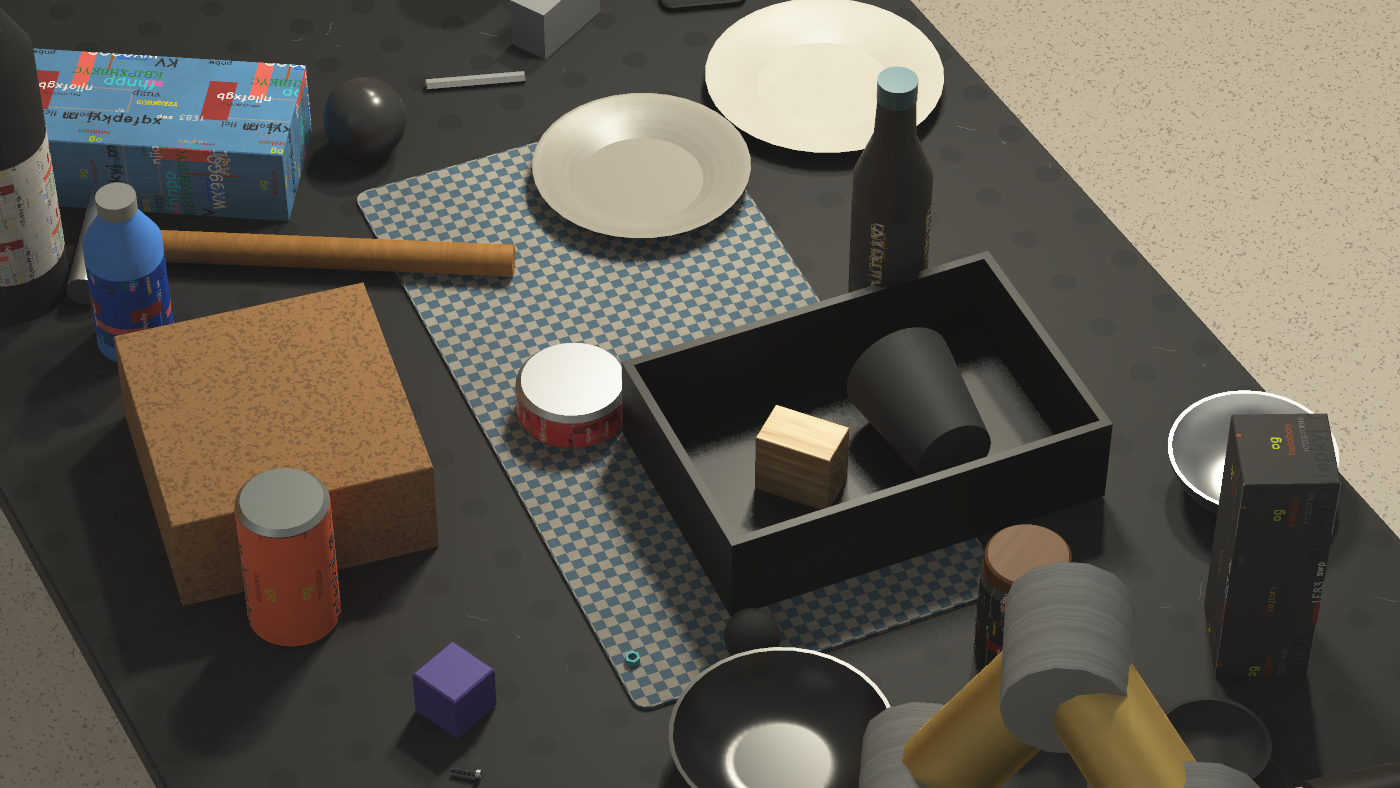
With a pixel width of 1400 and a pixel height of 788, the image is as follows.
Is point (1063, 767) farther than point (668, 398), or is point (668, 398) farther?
point (668, 398)

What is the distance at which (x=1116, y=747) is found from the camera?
219.9cm

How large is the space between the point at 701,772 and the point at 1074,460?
1.232 ft

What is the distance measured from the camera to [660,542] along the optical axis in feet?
8.961

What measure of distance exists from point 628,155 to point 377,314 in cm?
26.1

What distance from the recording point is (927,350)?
2756 mm

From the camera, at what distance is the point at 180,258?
115.19 inches

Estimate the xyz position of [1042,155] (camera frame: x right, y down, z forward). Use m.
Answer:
(0.276, -0.192, 3.035)

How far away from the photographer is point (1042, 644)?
2220 mm

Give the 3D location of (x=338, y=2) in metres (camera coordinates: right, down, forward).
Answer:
(-0.305, -0.330, 3.172)

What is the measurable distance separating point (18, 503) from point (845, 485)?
1.992ft

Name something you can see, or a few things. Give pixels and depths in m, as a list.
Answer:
- block [801,457]: 2.721 m
- plate [641,165]: 3.016 m

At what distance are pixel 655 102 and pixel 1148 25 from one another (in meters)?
1.453

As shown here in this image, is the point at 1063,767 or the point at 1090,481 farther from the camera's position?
the point at 1090,481

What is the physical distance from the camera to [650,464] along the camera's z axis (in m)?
2.763

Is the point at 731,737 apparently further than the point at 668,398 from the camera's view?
No

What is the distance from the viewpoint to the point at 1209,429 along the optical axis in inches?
110.01

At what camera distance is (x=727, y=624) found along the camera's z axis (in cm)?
263.6
